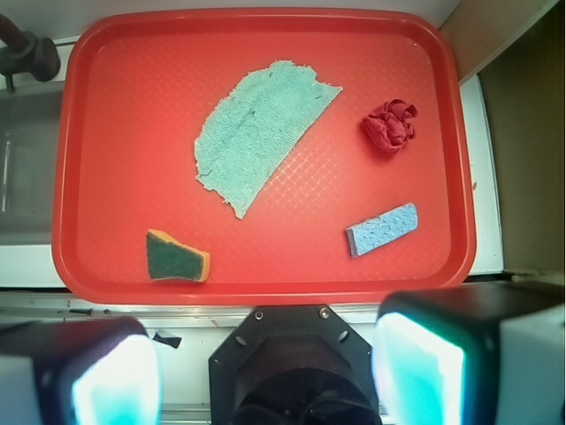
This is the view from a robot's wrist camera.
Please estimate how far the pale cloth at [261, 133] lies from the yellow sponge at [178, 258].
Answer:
about 14.9 centimeters
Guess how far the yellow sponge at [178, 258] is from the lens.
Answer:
about 26.5 centimeters
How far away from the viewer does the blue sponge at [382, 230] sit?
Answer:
about 28.7 centimeters
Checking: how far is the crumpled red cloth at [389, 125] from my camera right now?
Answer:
about 27.7 centimeters
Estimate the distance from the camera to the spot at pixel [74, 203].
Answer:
about 28.4 centimeters
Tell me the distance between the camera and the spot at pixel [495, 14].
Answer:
about 23.4 centimeters
